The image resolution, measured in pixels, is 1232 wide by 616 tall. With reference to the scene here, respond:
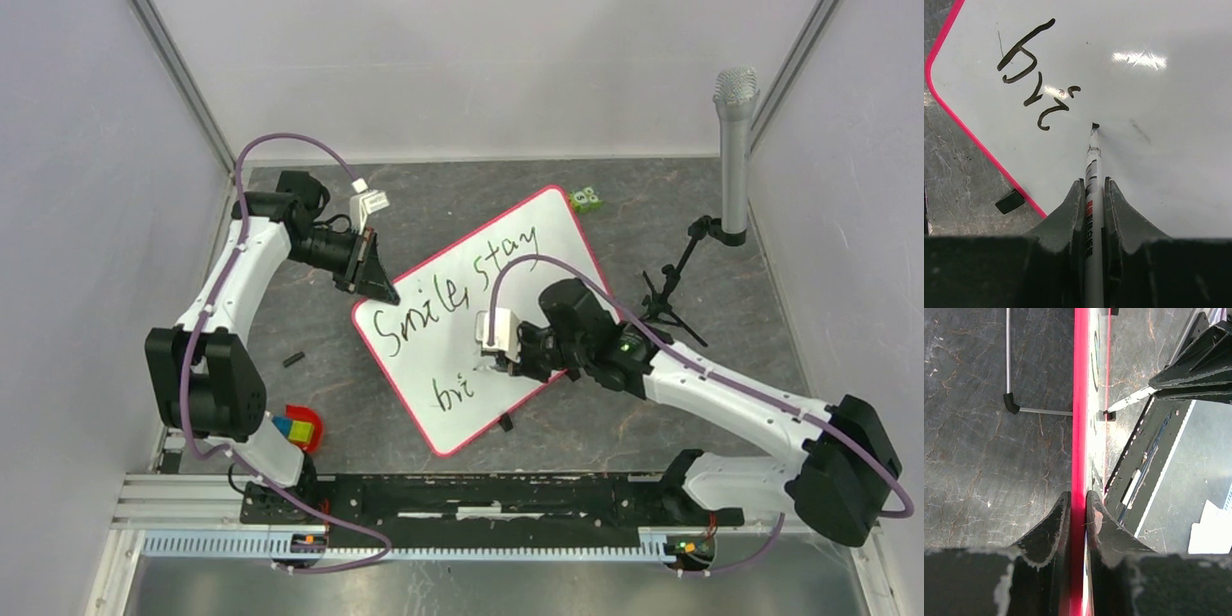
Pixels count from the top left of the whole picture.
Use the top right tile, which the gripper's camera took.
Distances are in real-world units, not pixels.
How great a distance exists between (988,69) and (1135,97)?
0.361ft

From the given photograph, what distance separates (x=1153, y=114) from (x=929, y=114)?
207 millimetres

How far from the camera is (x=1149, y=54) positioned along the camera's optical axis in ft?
0.524

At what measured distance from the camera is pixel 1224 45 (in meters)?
0.142

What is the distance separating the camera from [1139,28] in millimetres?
156

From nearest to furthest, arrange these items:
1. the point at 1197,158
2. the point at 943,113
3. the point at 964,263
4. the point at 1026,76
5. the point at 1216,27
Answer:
1. the point at 964,263
2. the point at 1216,27
3. the point at 1197,158
4. the point at 1026,76
5. the point at 943,113

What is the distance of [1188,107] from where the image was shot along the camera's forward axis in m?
0.162

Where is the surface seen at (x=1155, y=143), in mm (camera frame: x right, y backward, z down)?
(51, -179, -7)

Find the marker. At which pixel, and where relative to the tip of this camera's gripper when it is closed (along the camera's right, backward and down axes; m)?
(1093,186), offset (-0.003, 0.022, -0.002)

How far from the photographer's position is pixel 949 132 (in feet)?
0.876

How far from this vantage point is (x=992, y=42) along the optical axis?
0.197m

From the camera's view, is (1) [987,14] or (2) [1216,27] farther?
(1) [987,14]

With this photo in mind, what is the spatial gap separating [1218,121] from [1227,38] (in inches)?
1.80

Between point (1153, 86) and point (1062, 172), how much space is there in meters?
0.095

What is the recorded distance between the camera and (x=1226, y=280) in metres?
0.029

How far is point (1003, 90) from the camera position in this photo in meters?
0.209

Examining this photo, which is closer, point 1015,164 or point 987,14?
point 987,14

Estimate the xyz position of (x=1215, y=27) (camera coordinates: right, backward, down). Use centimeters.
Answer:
(7.3, -14.1, -6.7)
